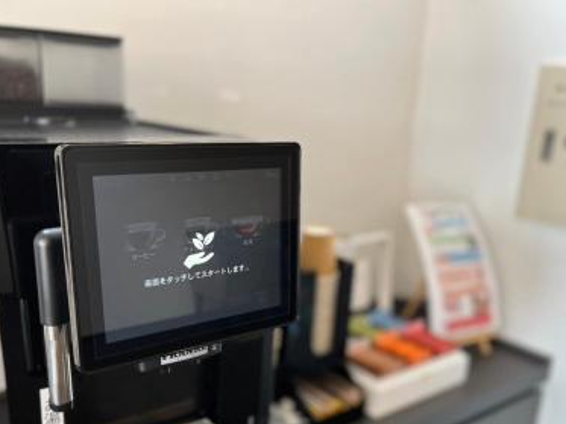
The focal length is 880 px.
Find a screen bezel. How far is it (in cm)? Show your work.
Pixel: (85, 240)
Edges: (67, 292), (298, 164)
Apparent size = √((298 − 67)² + (292 − 164)²) = 264 px
Actual size ≈ 24.4 cm
Distance from the camera = focal length × actual size / apparent size = 880 × 24.4 / 264 = 81.3 cm
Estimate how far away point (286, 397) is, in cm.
136.2
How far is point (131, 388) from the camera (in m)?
1.012
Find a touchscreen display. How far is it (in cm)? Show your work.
Pixel: (175, 243)
Edges: (69, 286), (296, 201)
Apparent size = √((296 − 69)² + (286 − 201)²) = 242 px
Actual size ≈ 23.4 cm
Distance from the camera = focal length × actual size / apparent size = 880 × 23.4 / 242 = 85.1 cm
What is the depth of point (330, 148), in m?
1.638
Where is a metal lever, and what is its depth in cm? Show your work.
Pixel: (53, 315)
Edges: (47, 230), (62, 411)
Apparent size = √((62 − 47)² + (411 − 230)²) = 182 px
Actual size ≈ 16.7 cm
Distance from the camera = focal length × actual size / apparent size = 880 × 16.7 / 182 = 80.7 cm
